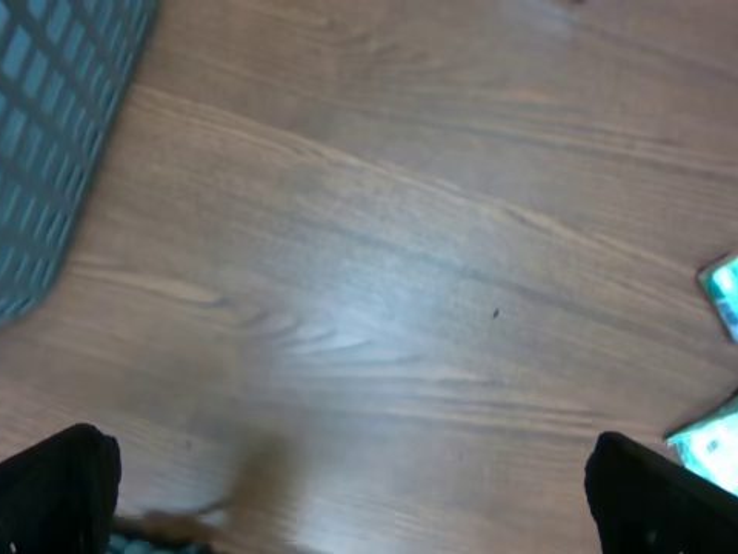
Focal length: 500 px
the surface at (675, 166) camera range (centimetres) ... 51.5
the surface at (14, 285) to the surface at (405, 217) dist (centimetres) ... 31.2
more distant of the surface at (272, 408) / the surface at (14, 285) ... surface at (272, 408)
